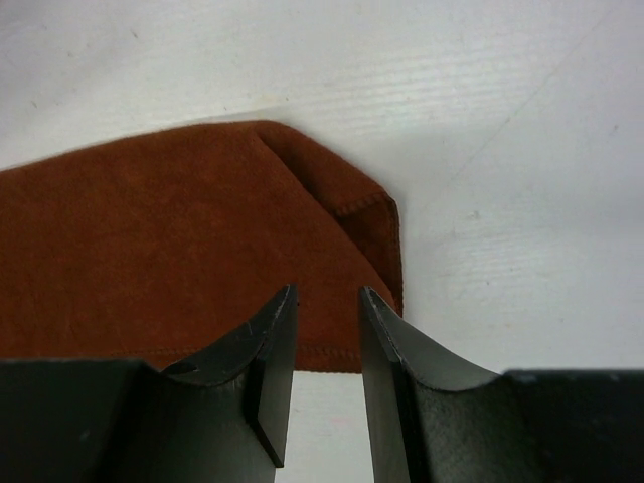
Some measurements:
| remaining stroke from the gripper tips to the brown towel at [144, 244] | 7.5 cm |
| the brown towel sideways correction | left: 11.3 cm |
